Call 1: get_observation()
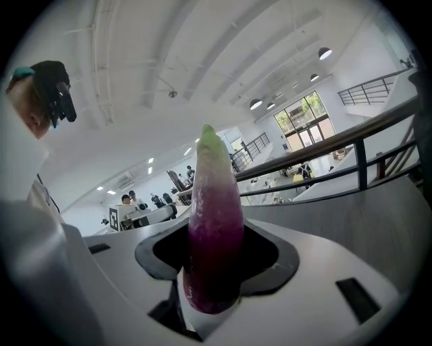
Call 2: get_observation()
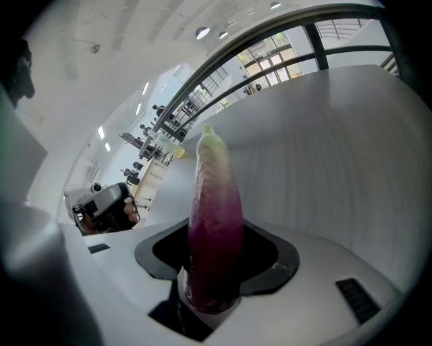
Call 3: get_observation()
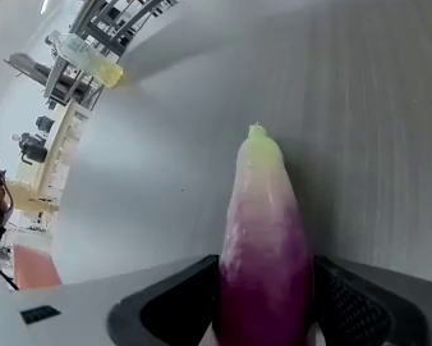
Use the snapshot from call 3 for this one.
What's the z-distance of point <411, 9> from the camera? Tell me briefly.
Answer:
About 0.08 metres from the camera.
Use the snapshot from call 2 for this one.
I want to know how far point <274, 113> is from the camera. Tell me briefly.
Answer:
That's 0.27 metres.
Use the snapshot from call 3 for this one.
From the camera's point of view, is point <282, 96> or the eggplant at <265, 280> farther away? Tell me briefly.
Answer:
point <282, 96>
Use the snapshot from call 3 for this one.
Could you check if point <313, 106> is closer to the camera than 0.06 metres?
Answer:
No
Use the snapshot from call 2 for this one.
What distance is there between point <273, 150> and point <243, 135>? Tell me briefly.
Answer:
Roughly 0.12 metres in a straight line.
